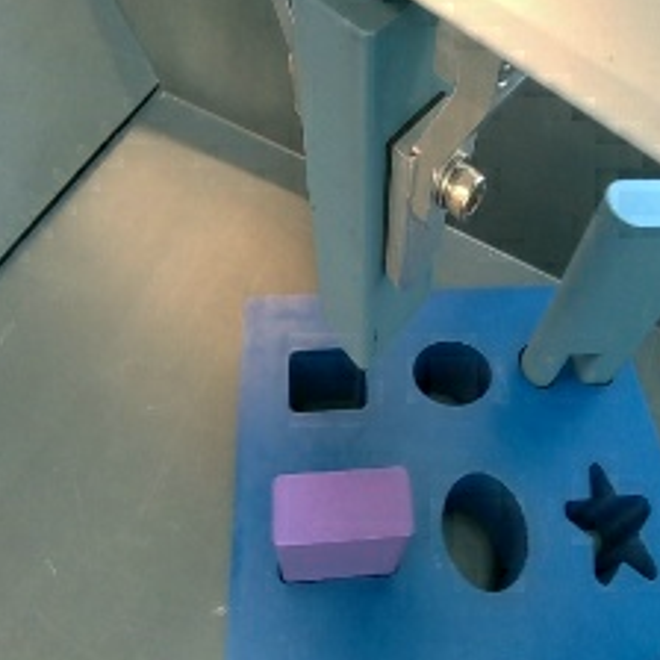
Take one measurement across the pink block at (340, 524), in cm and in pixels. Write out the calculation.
Actual size ≈ 5.2 cm
Edges: (271, 529), (410, 519)
Size in the image = √((410 − 271)² + (529 − 519)²) = 139 px
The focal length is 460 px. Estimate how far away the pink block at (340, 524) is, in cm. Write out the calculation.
Distance from the camera = focal length × actual size ÷ size in the image = 460 × 5.2 ÷ 139 = 17.2 cm
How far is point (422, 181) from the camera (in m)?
0.118
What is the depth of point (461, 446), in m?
0.241
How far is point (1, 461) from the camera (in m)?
0.273
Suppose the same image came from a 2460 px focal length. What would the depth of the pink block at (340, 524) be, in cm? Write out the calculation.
Distance from the camera = focal length × actual size ÷ size in the image = 2460 × 5.2 ÷ 139 = 92.0 cm
